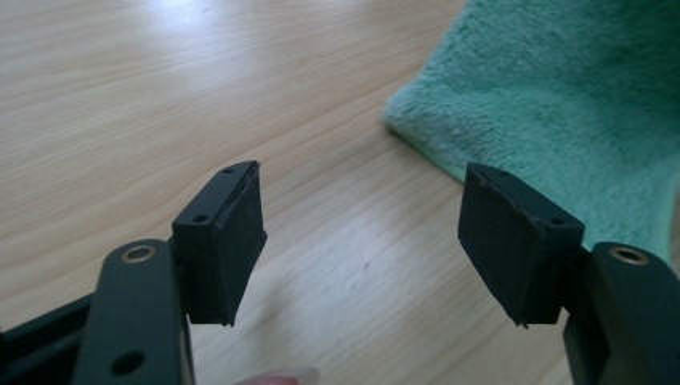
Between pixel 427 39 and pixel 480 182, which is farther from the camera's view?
pixel 427 39

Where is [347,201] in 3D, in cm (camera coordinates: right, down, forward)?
(0.4, 0.4, 14.8)

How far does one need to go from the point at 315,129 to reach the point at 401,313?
9.4 centimetres

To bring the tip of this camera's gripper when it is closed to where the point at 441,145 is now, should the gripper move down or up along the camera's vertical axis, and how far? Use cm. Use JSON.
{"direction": "up", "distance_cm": 2.9}

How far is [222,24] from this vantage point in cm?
21.7

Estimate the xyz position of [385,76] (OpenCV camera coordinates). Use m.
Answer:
(0.027, -0.065, 0.195)

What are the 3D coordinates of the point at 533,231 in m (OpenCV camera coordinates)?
(0.040, 0.008, 0.072)

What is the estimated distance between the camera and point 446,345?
0.387 ft

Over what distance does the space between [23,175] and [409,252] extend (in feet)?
0.549

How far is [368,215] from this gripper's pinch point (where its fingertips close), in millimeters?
33

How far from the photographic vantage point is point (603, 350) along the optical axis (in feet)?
0.198

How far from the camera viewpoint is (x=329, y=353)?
11.5 cm

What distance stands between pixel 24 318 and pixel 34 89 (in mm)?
125

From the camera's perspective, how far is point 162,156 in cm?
15.7

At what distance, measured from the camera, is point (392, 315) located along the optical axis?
123 mm

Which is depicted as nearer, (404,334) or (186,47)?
(404,334)

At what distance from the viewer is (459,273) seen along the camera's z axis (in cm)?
13.2

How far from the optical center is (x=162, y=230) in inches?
5.41

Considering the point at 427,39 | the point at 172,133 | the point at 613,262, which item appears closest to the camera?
the point at 613,262

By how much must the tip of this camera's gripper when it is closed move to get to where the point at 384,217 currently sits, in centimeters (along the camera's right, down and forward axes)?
(0.8, 0.4, 3.2)

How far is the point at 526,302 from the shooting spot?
2.93 inches

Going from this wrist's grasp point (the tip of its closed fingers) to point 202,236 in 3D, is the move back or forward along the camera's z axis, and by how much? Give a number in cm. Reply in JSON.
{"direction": "back", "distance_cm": 4.3}

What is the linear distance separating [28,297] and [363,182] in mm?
131

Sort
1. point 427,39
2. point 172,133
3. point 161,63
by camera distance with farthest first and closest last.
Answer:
1. point 427,39
2. point 161,63
3. point 172,133

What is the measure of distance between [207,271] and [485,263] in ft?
0.229

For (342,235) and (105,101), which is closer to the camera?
(342,235)

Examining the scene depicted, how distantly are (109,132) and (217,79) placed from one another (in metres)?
0.059
